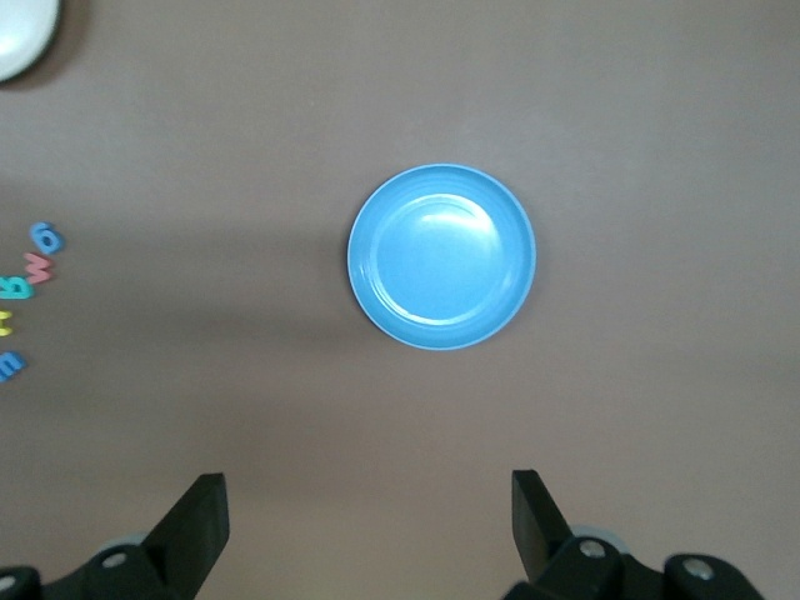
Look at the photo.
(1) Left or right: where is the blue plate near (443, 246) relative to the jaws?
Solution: right
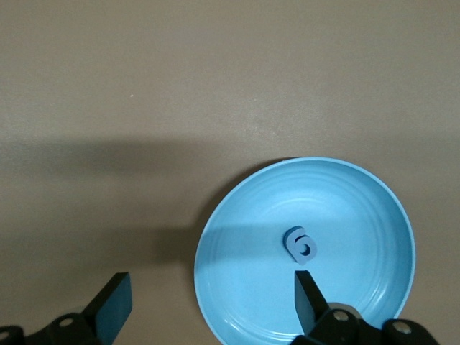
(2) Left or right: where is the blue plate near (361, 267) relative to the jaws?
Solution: right
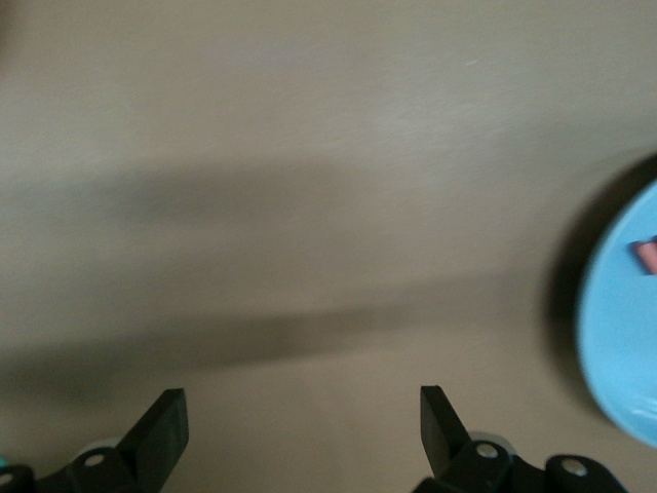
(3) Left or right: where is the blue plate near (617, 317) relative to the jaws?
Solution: right
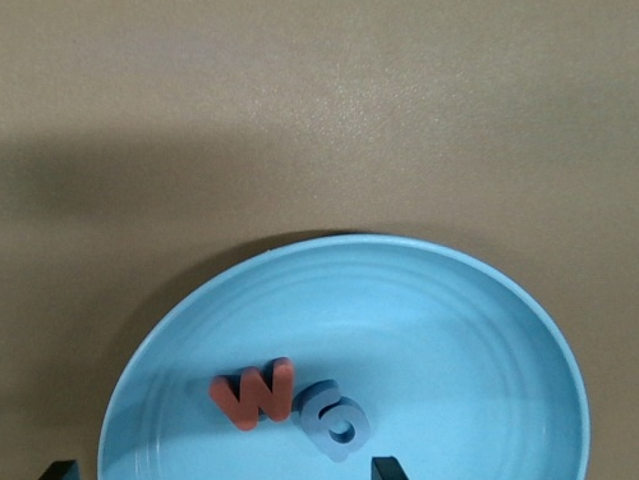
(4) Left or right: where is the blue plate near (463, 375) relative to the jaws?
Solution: right
